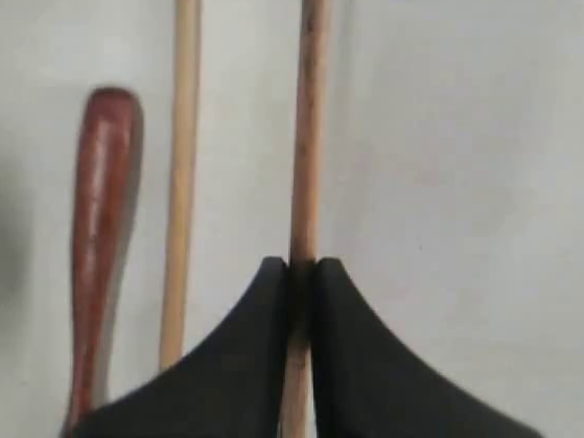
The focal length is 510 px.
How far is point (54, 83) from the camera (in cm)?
15.6
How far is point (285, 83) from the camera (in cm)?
15.8
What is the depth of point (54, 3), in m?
0.15
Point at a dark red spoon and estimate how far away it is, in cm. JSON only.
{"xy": [100, 229], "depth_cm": 15.6}
